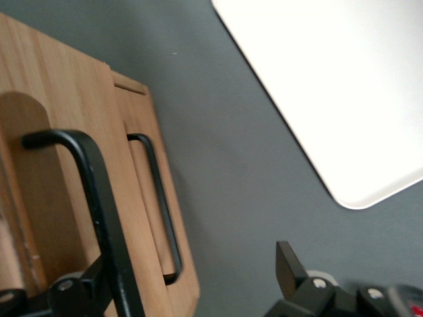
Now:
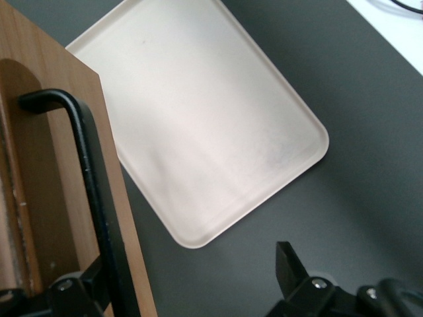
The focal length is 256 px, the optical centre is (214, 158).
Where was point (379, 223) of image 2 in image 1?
out of view
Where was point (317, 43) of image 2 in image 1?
out of view
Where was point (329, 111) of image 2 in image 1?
out of view
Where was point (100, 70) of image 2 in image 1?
[261, 3]
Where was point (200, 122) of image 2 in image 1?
[377, 74]
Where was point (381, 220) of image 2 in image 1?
out of view
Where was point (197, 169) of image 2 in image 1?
[366, 127]
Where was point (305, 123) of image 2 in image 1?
out of view
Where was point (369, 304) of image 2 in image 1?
on the gripper
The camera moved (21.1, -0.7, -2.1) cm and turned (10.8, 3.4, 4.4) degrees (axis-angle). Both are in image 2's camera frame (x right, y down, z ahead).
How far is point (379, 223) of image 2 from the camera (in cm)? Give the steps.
Match in image 1: out of view, so can't triangulate
Depth ≈ 35.7 cm
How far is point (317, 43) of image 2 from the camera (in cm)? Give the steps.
Match in image 1: out of view, so can't triangulate
Depth ≈ 37.6 cm
